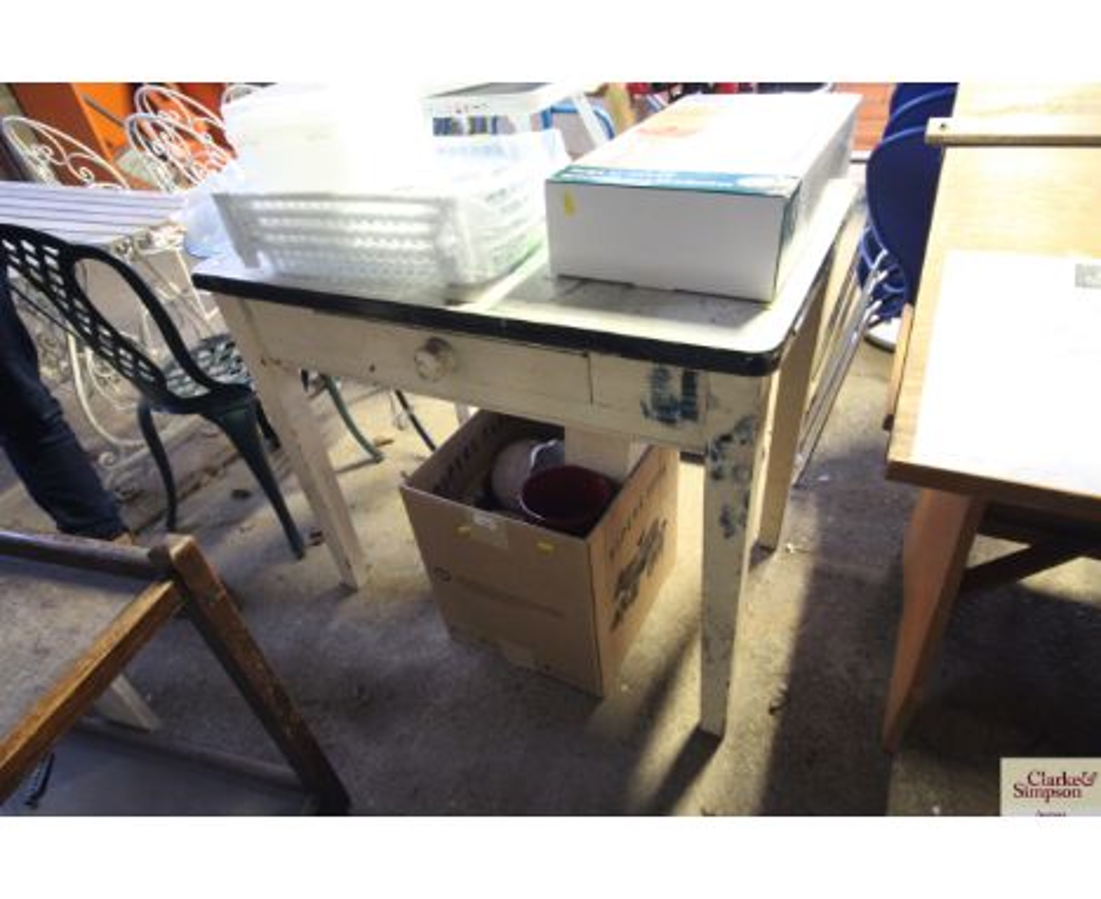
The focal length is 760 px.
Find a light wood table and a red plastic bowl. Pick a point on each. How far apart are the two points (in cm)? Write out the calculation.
Light wood table: at (568, 384), depth ≈ 106.6 cm
Red plastic bowl: at (565, 500), depth ≈ 149.7 cm
Difference in the image plane ≈ 19.1 cm
Depth difference = 149.7 - 106.6 = 43.1 cm
Straight-line distance = sqrt(difference in the image plane^2 + depth difference^2) = sqrt(19.1^2 + 43.1^2) = 47.1 cm
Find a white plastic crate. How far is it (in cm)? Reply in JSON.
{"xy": [408, 222], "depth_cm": 103.0}
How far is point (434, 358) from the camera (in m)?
1.110
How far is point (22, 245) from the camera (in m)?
1.514
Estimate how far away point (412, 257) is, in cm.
106.4
